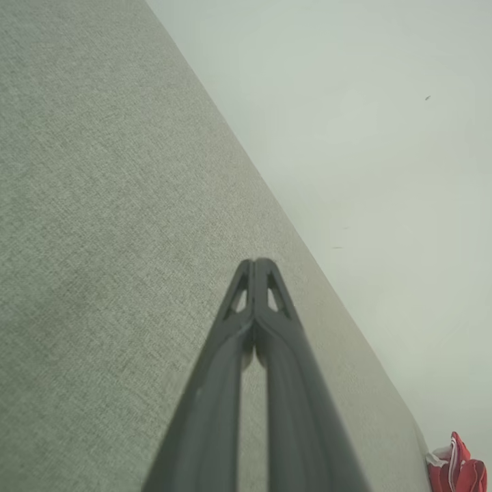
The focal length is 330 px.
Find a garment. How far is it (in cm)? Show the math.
Pixel: (458, 467)
Opposite edges: (428, 461), (482, 461)
Size in the image = 482 - 428 = 54 px
True size ≈ 8.3 cm
Depth = focal length · true size / size in the image = 330 · 8.3 / 54 = 50.7 cm
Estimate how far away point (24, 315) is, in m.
0.137
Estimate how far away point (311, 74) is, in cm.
52.4
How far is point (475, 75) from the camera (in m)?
0.487
